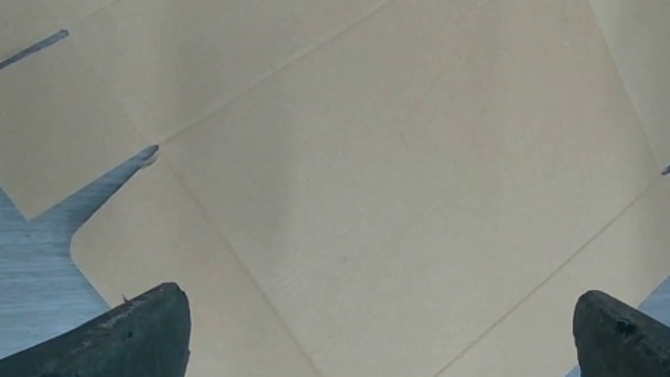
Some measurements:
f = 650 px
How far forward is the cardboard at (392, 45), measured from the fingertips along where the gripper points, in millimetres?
197 millimetres
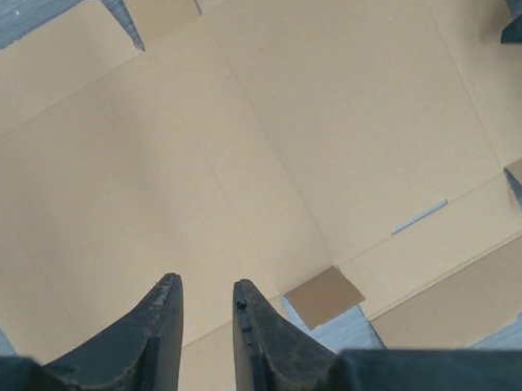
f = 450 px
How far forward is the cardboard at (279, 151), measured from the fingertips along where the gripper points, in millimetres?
232 millimetres
